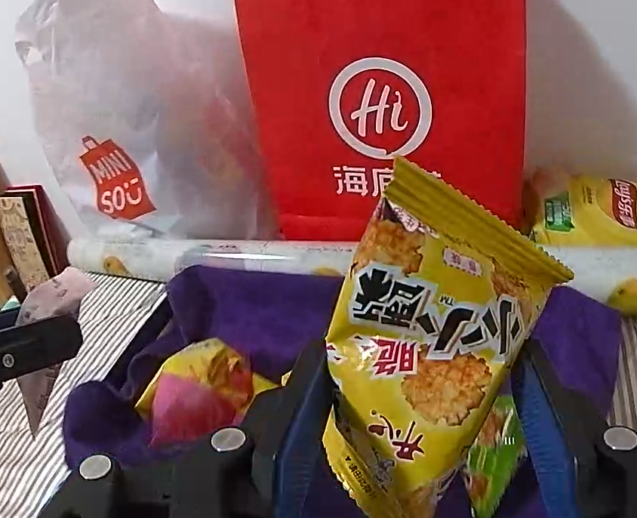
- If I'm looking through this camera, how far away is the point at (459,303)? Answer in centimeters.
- About 9.6 cm from the camera.
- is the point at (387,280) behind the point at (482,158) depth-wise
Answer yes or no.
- No
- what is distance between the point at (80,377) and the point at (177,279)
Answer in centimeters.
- Estimated: 13.4 cm.
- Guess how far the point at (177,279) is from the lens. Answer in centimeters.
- I'd say 40.9 cm.
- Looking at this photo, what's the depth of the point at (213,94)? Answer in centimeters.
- It's roughly 44.5 cm from the lens.
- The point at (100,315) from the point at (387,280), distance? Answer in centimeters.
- It comes to 43.6 cm.
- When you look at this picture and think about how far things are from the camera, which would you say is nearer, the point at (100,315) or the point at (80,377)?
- The point at (80,377) is closer.
